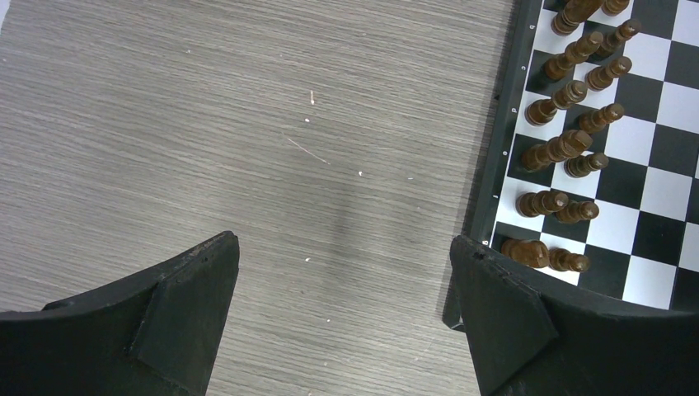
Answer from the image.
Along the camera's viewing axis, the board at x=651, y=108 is 24.7 cm out.
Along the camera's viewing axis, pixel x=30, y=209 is 25.7 cm out.
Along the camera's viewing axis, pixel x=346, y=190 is 25.9 cm out.
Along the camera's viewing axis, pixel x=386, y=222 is 25.7 cm out.
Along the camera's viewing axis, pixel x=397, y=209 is 25.8 cm out.
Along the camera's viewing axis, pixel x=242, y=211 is 25.7 cm out.
